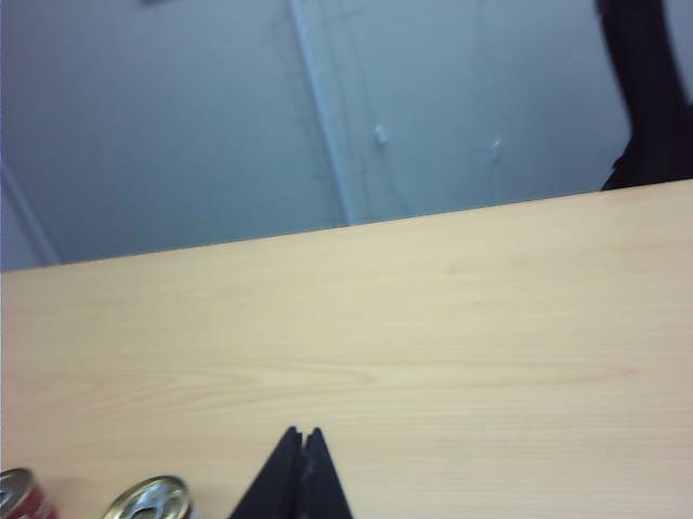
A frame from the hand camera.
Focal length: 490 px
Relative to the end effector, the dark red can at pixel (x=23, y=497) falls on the left.
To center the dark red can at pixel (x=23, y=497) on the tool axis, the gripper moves 0.21 m to the left and 0.23 m down.
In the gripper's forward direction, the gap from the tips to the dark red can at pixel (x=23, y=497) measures 0.13 m.
